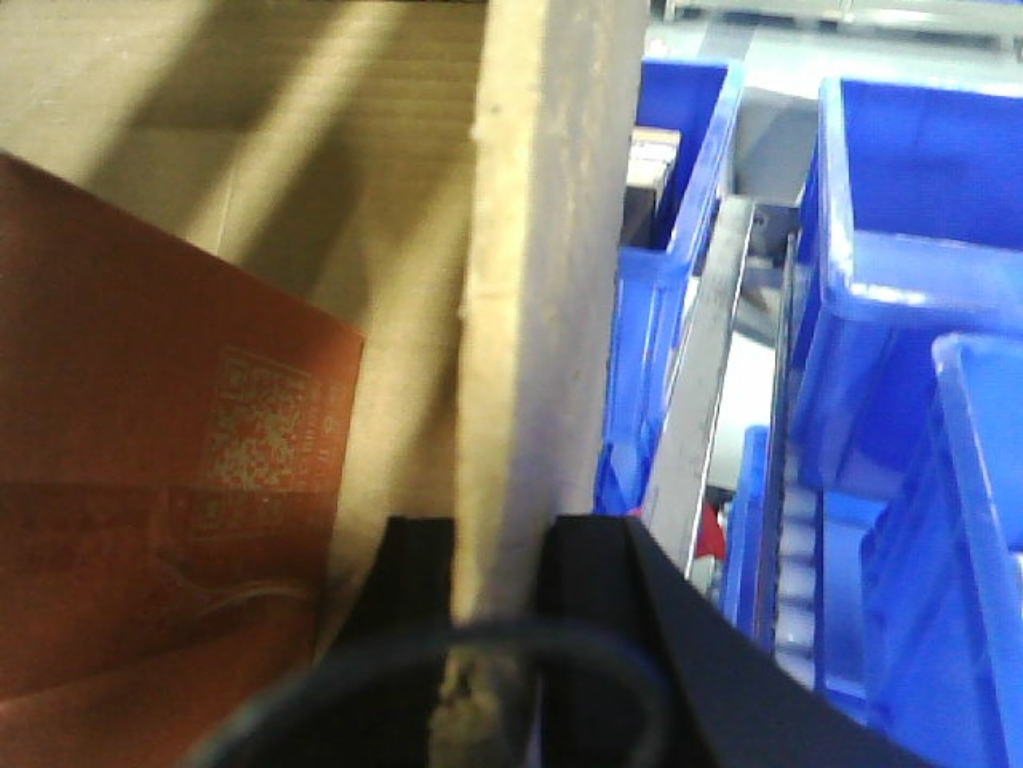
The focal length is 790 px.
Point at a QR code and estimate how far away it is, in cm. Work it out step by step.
Pixel: (258, 420)
Edges: (248, 489), (265, 359)
Apparent size = √((265 − 248)² + (489 − 359)²) = 131 px
True size ≈ 3.5 cm
Distance from the camera = focal length × true size / apparent size = 790 × 3.5 / 131 = 21.1 cm
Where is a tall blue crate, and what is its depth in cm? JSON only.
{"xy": [688, 96], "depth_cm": 90.2}
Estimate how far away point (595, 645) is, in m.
0.086
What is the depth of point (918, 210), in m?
0.843
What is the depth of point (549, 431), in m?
0.105
